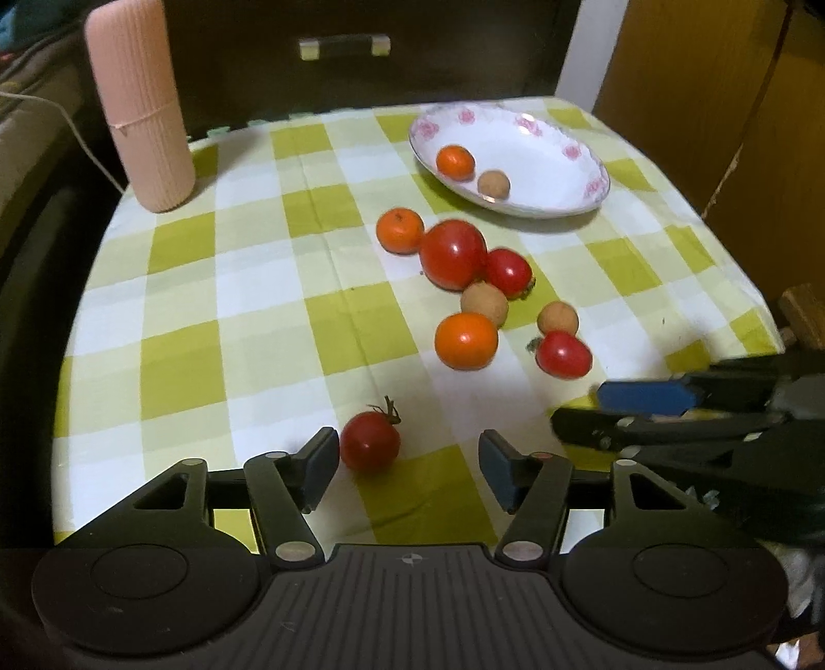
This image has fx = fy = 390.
Would you say the orange at pixel <465, 336> is wider than 80mm? Answer yes or no.
No.

gripper aperture needed for the large red tomato at pixel <454, 250>, in millimeters?
41mm.

Give me the range from the camera to the orange at pixel <465, 336>. I need it in millimeters.
199mm.

Depth of the small dark-red stemmed tomato at pixel <370, 440> from the viewer, in millimeters?
167mm.

